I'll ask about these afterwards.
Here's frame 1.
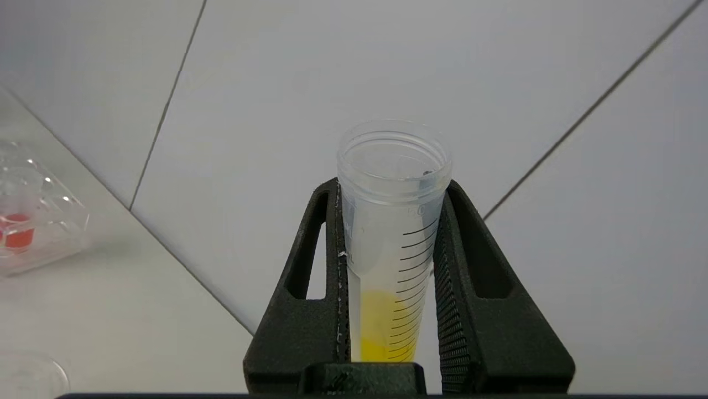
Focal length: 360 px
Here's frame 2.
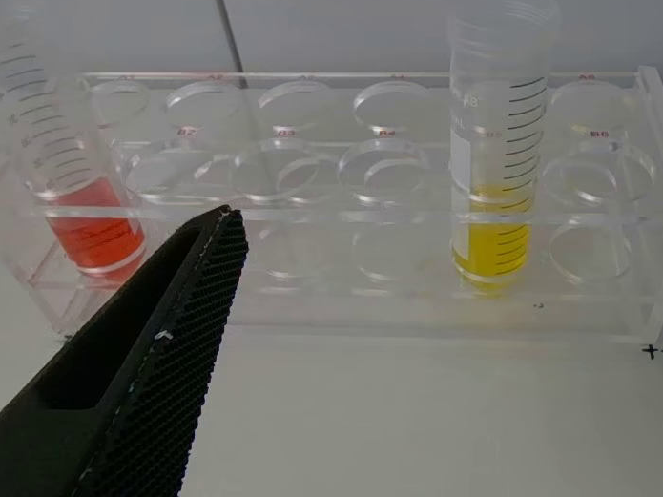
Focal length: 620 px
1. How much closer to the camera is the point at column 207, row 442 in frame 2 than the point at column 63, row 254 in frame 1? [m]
0.225 metres
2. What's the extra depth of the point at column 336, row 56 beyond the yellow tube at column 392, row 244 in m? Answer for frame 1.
0.267 metres
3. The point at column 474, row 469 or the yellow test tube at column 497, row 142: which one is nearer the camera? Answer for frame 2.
the yellow test tube at column 497, row 142
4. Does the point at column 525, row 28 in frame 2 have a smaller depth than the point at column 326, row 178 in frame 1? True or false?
true
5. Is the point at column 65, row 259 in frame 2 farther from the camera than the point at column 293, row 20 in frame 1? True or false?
false
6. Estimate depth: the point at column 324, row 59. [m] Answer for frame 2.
0.371 metres
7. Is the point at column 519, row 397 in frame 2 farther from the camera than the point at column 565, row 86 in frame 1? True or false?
false
